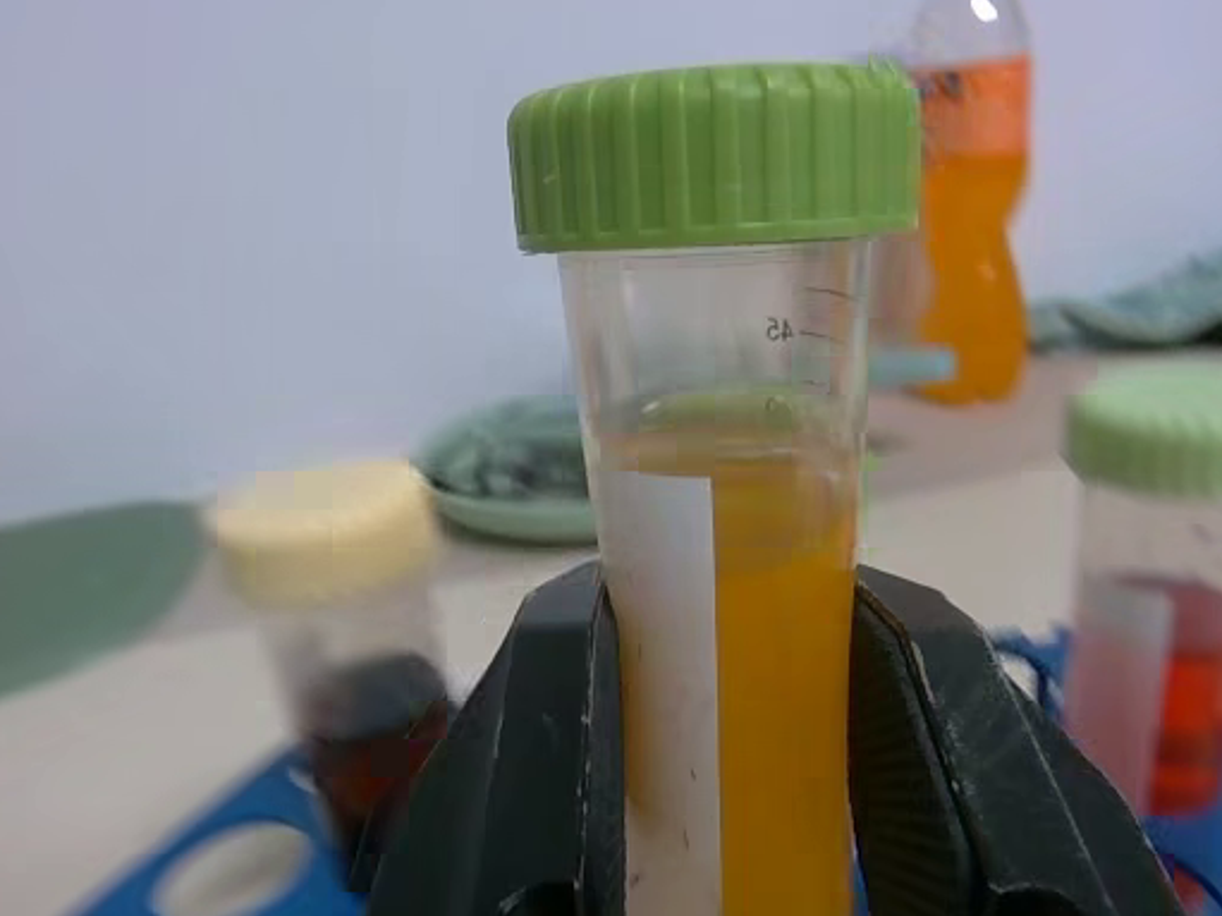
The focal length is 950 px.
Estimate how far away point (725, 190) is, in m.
0.068
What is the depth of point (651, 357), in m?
0.077
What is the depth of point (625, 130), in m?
0.068
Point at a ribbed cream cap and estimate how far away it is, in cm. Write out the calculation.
Position in the image: (338, 532)
Edge pixels: (223, 555), (430, 504)
Apparent size = sqrt((430 - 223)^2 + (555 - 504)^2) = 213 px
Physical size: about 3.0 cm
Distance = focal length * physical size / apparent size = 950 * 3.0 / 213 = 13.4 cm
